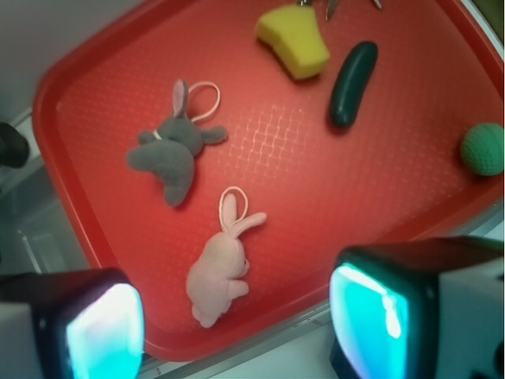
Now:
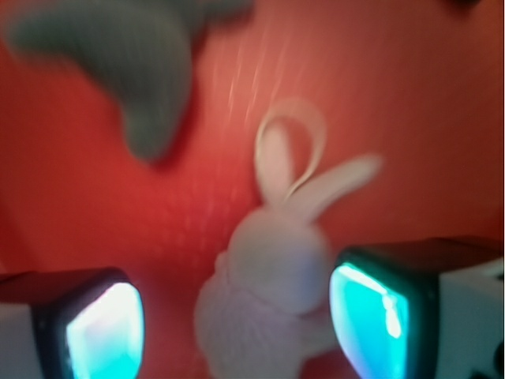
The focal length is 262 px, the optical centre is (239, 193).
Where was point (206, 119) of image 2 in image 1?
[201, 188]
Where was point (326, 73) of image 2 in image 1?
[258, 169]
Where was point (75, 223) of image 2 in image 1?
[133, 234]
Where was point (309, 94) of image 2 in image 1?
[250, 178]
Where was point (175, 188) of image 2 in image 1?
[184, 219]
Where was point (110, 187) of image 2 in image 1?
[153, 217]
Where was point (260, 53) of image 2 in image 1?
[228, 158]
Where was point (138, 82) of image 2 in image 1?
[171, 176]
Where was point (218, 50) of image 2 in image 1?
[209, 156]
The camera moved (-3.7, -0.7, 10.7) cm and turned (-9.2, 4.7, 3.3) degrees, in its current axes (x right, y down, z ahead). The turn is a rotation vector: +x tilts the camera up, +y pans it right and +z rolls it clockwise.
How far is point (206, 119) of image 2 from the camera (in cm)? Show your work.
Same point in image 1: (201, 188)
Lens distortion: small
Without the rotation = (201, 188) rotated by (9.2, -4.7, -3.3) degrees = (176, 148)
Parallax in x = 176 − 206 = -30 px
Pixels from centre = 176 − 239 = -63 px
Depth = (focal length × move right − pixels from centre × move ahead) ÷ parallax = (262 × (-3.7) − (-63) × 10.7) ÷ (-30) = (-969.4 − (-674.1)) ÷ (-30) = -295.3 ÷ (-30) = 9.8 cm
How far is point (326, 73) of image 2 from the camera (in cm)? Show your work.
Same point in image 1: (258, 169)
Lens distortion: small
Without the rotation = (258, 169) rotated by (9.2, -4.7, -3.3) degrees = (234, 125)
Parallax in x = 234 − 326 = -92 px
Pixels from centre = 234 − 239 = -5 px
Depth = (focal length × move right − pixels from centre × move ahead) ÷ parallax = (262 × (-3.7) − (-5) × 10.7) ÷ (-92) = (-969.4 − (-53.5)) ÷ (-92) = -915.9 ÷ (-92) = 10.0 cm
